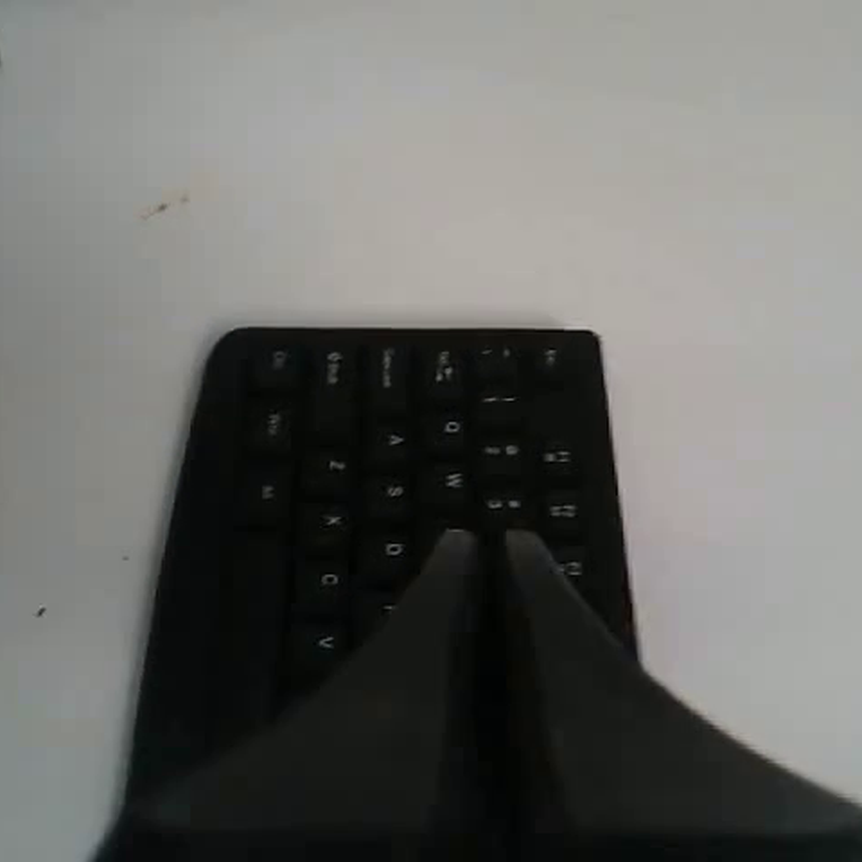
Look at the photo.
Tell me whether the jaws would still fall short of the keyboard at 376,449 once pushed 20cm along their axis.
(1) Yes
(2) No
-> 2
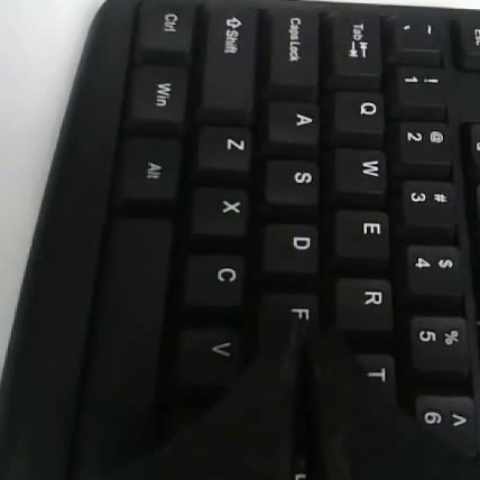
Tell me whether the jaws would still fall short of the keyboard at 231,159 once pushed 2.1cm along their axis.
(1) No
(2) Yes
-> 2
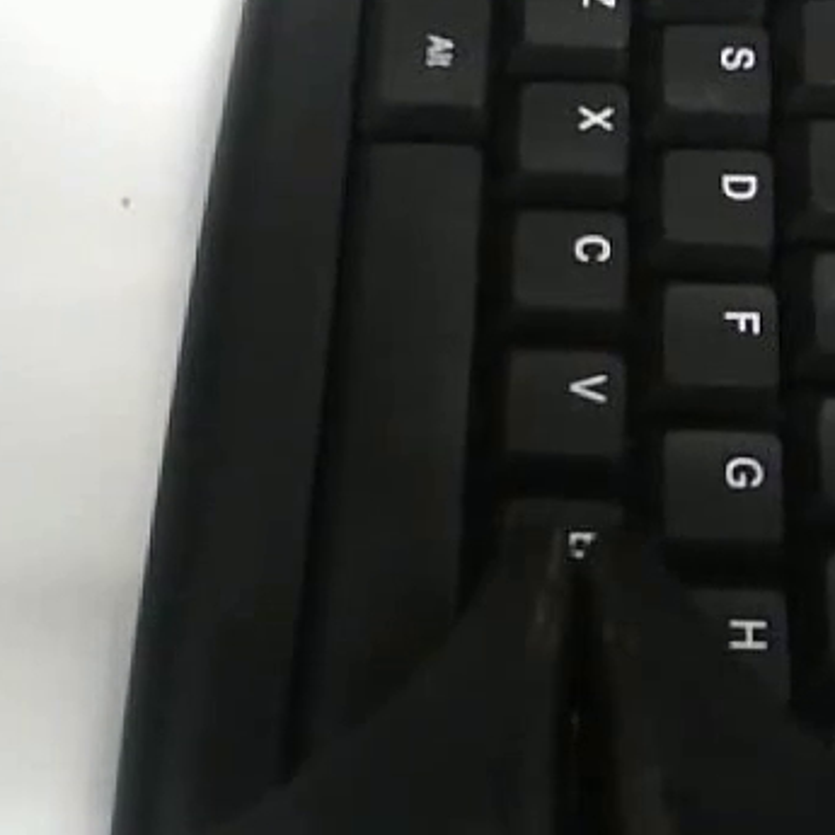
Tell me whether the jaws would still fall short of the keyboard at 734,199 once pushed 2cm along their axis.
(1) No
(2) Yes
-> 2
